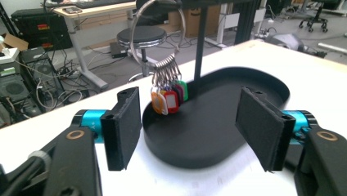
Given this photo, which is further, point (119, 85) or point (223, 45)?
point (223, 45)

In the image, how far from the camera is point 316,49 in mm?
2111

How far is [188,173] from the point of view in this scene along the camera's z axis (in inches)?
9.17

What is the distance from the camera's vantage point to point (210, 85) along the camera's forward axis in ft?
1.30

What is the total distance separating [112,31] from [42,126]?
1.55 meters

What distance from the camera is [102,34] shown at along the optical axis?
162.8 cm

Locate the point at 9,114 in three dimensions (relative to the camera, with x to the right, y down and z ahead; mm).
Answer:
(-1039, 107, 1115)

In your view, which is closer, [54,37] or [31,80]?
[31,80]

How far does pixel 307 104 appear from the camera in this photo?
0.34m

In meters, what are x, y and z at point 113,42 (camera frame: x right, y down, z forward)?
(-0.769, -0.702, 2.257)

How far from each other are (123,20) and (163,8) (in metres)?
1.67

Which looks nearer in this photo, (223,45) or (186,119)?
(186,119)

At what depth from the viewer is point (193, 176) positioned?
0.23m

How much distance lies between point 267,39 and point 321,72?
1.64 meters

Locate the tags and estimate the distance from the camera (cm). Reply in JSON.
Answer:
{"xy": [169, 98], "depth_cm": 27.9}

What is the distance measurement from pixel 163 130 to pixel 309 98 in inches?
11.95

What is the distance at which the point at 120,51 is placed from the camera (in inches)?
81.75

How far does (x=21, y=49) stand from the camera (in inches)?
71.90
